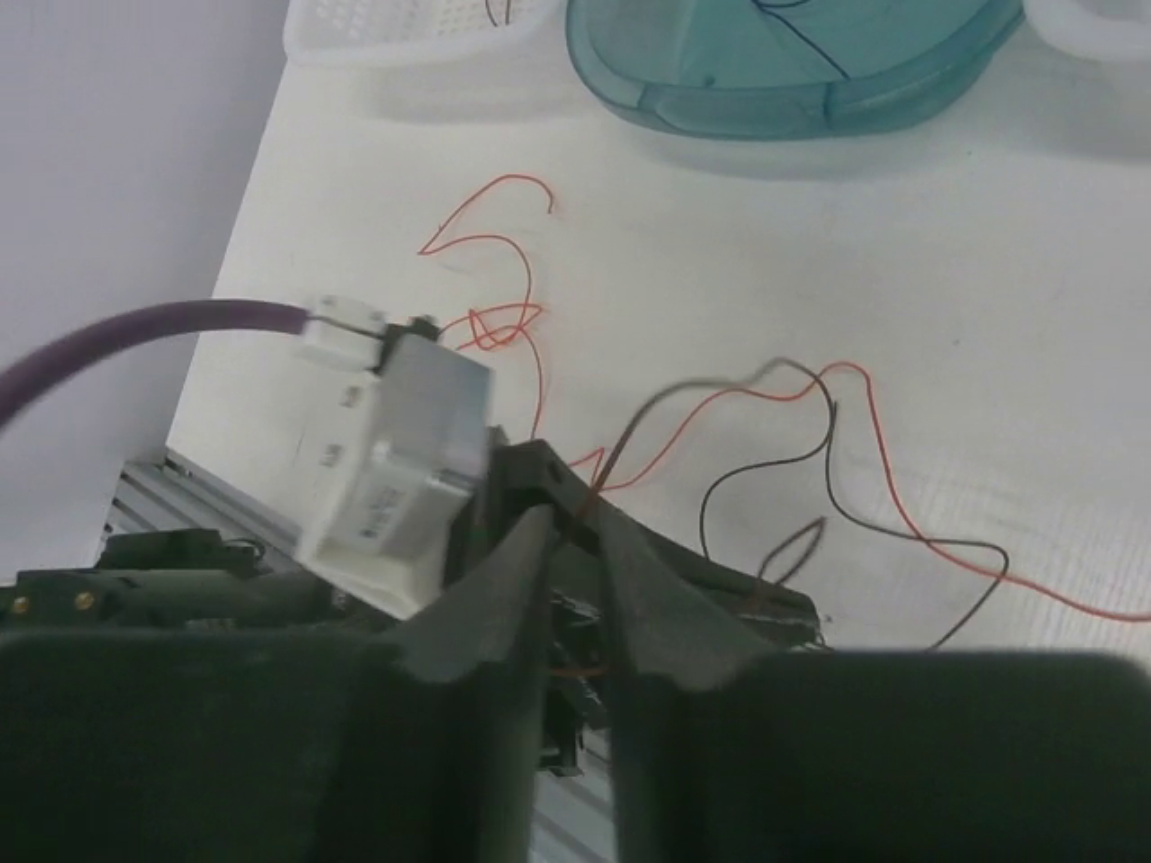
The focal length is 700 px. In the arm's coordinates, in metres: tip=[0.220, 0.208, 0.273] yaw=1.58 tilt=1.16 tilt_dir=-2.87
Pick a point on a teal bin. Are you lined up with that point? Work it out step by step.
Teal bin: pixel (761, 71)
Going straight down, the gripper lands at: (829, 559)
Offset right in the picture ≈ -0.015 m
Offset up in the picture ≈ 0.296 m
Picture right, in the arm's axes = (cos(yaw), sin(yaw)) = (cos(1.58), sin(1.58)) = (-0.009, 1.000)
Picture up, in the arm's axes = (-sin(yaw), cos(yaw)) = (-1.000, -0.009)
Move = offset right × picture right + offset up × picture up = -0.015 × (-0.009, 1.000) + 0.296 × (-1.000, -0.009) = (-0.296, -0.018) m
Target = tip + move = (0.220, 0.208) + (-0.296, -0.018) = (-0.076, 0.190) m
Length of the move = √((-0.296)² + (-0.018)²) = 0.297 m
Lined up (within 0.02 m)? 0.297 ≥ 0.02, so no
